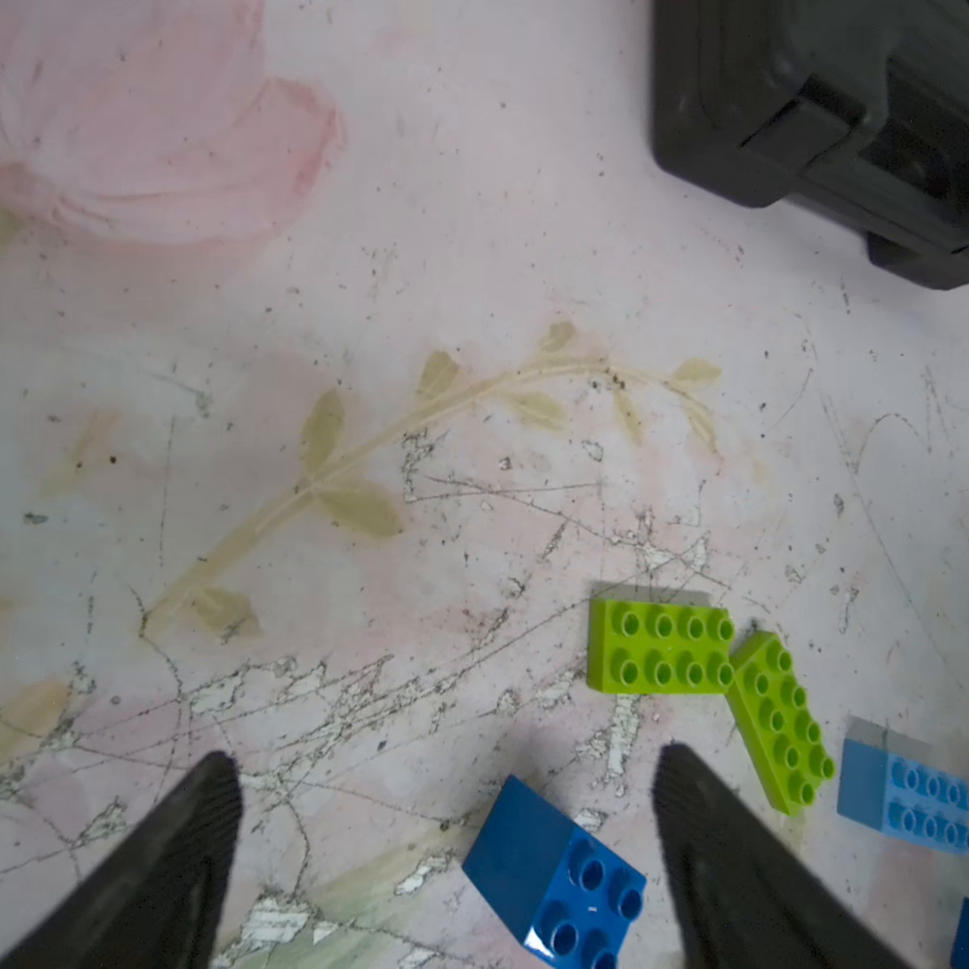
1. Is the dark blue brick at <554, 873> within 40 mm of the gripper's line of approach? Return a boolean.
False
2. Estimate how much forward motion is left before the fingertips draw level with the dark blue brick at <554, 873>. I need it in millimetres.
About 26 mm.
